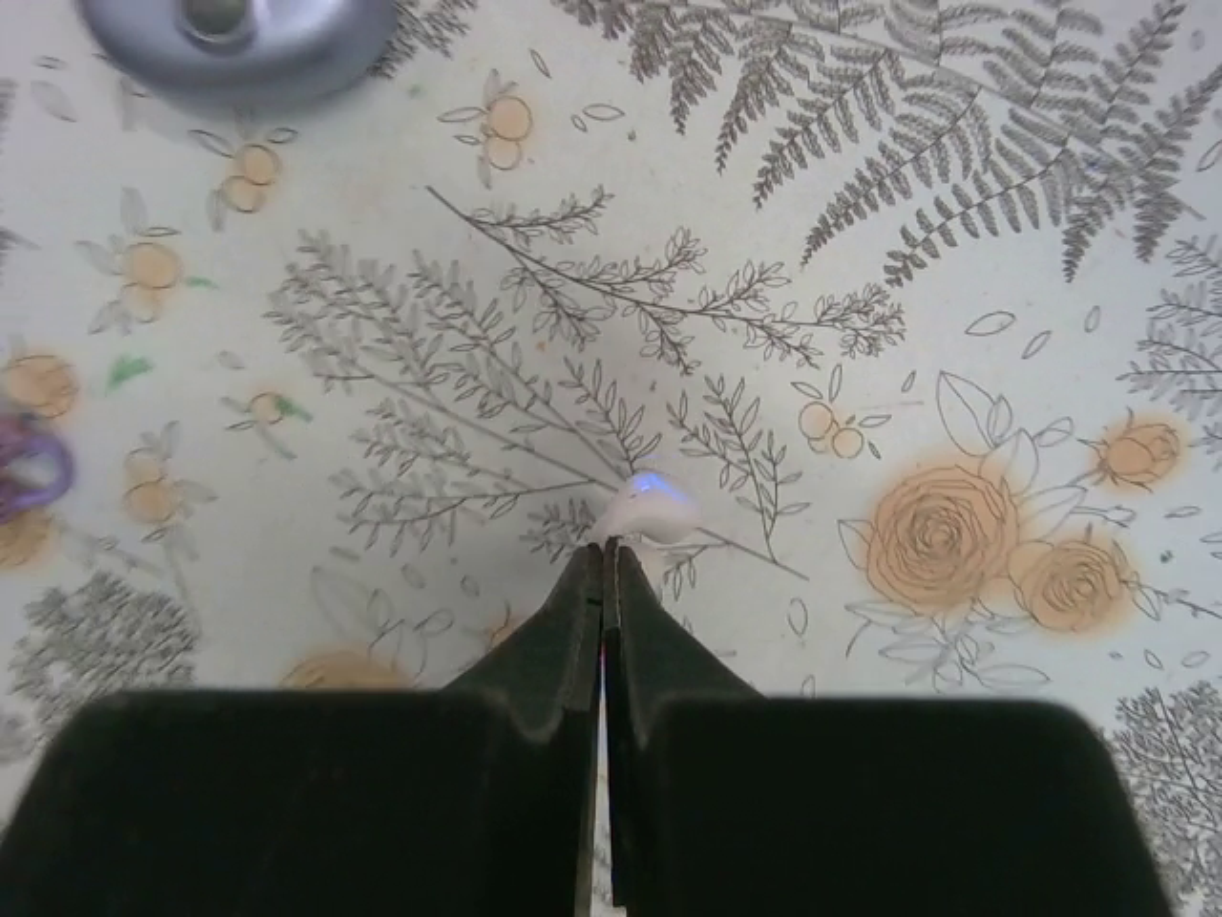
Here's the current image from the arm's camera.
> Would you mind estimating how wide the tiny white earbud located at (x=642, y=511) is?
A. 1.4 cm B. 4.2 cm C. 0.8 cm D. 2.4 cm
D
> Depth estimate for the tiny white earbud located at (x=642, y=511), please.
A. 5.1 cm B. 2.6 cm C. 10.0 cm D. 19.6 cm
D
